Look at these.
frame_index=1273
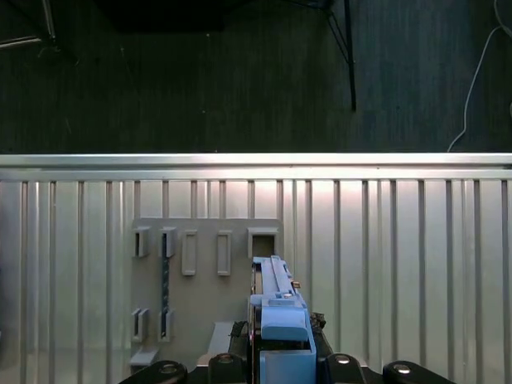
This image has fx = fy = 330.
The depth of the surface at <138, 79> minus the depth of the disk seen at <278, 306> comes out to one hundred fifteen centimetres.
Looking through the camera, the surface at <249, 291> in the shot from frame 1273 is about forty-four centimetres away.
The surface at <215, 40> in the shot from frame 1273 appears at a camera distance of one hundred thirty centimetres.
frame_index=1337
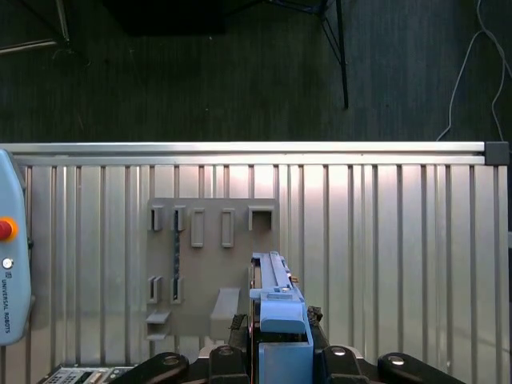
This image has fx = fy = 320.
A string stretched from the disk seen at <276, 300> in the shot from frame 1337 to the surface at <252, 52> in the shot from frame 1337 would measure one hundred thirty-six centimetres.
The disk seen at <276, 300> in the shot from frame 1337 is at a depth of fourteen centimetres.
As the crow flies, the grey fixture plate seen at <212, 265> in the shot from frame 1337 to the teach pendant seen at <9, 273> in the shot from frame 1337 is thirty centimetres.
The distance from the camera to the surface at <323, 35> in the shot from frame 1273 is one hundred thirty centimetres.
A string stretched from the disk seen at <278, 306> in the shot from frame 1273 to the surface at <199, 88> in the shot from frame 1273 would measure one hundred twenty-six centimetres.
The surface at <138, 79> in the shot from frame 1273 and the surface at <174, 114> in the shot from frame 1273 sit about twenty centimetres from each other.
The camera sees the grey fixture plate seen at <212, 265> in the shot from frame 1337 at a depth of forty-nine centimetres.
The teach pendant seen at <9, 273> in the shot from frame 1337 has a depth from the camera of forty-six centimetres.
